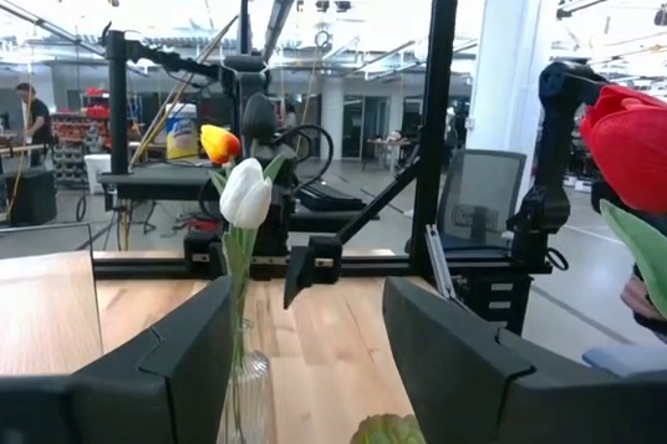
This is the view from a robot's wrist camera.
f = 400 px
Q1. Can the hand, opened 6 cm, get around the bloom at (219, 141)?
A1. yes

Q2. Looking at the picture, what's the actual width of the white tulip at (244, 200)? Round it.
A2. roughly 3 cm

